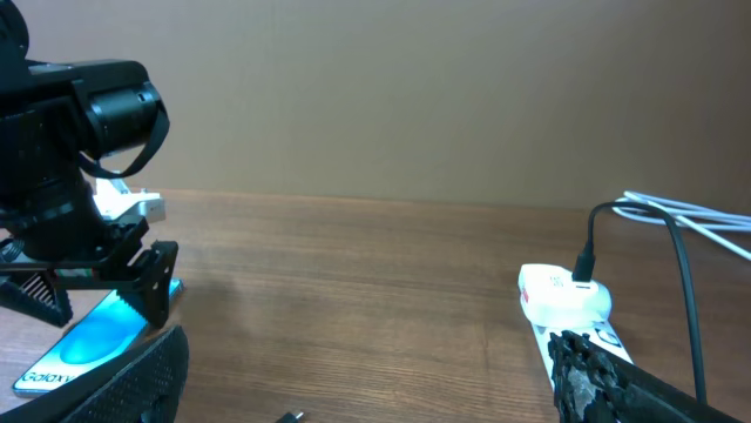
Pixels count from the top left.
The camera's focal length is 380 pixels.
Input: Along the gripper's pointing direction, would the phone at pixel (113, 324) lie beyond a 10 centimeters advance? Reply YES or NO.
Output: YES.
